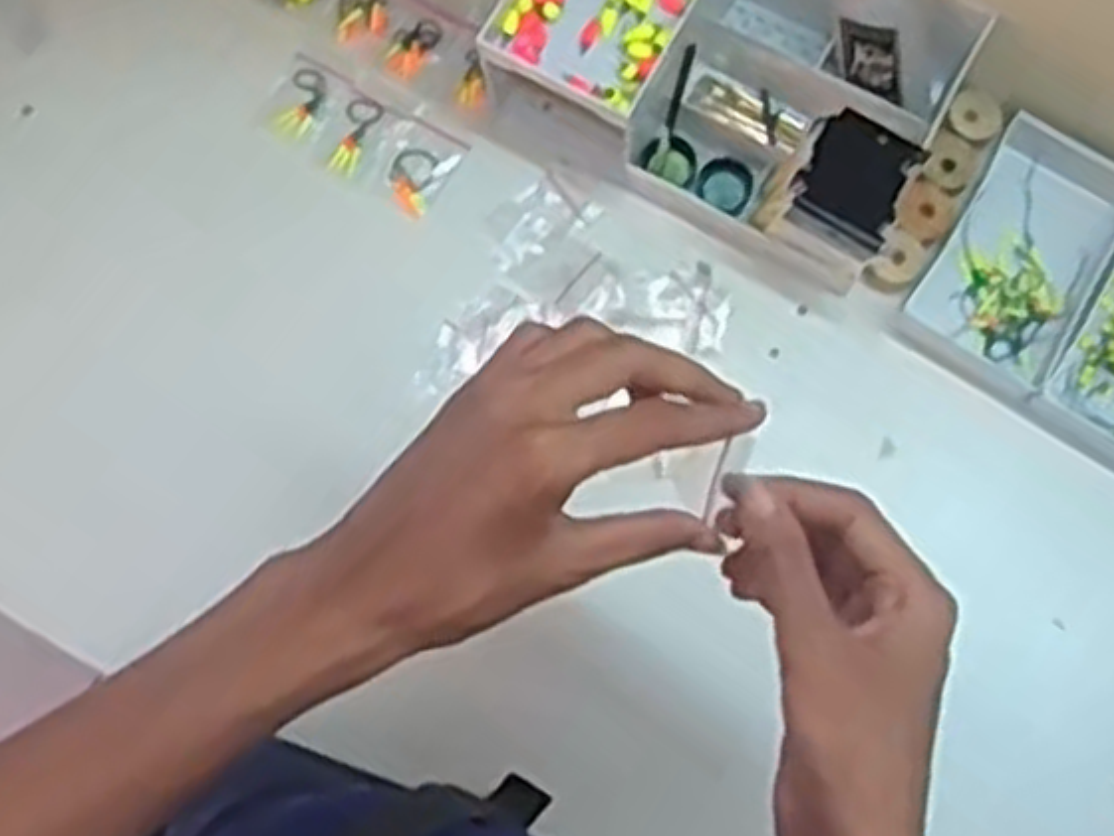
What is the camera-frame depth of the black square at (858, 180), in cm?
67.6
